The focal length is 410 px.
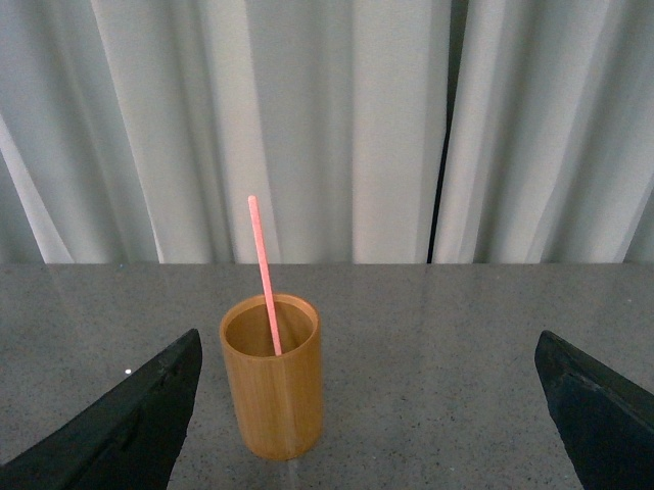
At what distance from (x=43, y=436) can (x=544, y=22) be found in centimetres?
72.4

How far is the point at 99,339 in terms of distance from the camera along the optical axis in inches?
19.82

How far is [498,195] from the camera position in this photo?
0.632 meters

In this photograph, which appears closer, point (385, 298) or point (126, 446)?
point (126, 446)

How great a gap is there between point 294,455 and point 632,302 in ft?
1.655

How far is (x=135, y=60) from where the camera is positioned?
49.4 centimetres

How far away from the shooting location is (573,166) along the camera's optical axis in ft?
1.958

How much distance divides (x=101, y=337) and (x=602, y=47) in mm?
715

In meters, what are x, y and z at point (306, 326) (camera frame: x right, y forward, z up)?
(-0.019, 0.354, -0.066)

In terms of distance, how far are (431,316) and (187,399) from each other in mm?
476

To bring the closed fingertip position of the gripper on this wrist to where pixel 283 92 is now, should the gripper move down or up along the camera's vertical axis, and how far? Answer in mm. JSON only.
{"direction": "up", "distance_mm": 223}

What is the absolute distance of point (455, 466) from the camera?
357mm

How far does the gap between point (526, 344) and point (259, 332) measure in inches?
12.93

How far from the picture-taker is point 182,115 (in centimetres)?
55.2

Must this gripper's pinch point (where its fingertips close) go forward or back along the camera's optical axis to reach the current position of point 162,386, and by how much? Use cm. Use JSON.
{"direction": "back", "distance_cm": 1.9}

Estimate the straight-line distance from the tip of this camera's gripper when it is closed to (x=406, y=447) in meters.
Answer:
0.322

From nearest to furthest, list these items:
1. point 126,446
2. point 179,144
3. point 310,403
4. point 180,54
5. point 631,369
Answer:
point 126,446
point 310,403
point 631,369
point 180,54
point 179,144

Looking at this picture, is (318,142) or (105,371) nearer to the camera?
(105,371)

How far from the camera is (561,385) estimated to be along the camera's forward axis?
0.088 m

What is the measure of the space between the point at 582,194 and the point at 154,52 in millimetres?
651

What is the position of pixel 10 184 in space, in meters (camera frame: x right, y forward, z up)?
(-0.481, 0.611, 0.100)

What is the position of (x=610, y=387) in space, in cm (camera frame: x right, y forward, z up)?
(5.4, 7.6, -2.6)

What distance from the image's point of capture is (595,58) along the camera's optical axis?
49.5cm

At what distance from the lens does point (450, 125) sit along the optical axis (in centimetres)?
57.5

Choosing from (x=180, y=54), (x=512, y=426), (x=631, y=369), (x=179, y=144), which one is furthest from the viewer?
(x=179, y=144)

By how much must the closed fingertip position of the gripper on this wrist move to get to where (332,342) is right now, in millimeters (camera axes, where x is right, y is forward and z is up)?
(-2, 393, -89)
